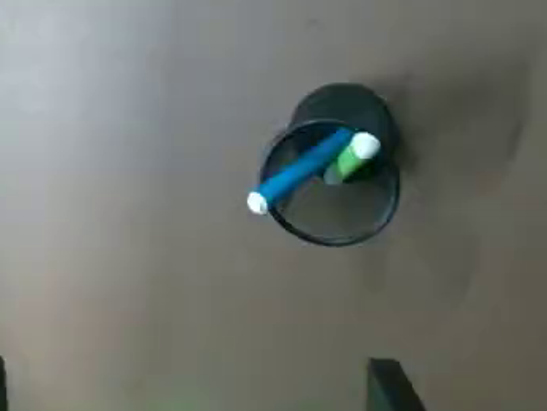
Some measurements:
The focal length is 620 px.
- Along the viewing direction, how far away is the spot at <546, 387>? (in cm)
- 54.1 centimetres
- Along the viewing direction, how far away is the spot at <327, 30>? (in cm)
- 44.8 centimetres
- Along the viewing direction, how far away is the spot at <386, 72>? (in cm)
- 45.3 centimetres
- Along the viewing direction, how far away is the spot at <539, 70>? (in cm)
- 43.1 centimetres
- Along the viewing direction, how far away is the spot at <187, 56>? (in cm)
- 47.8 centimetres
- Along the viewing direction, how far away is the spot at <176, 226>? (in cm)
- 55.1 centimetres
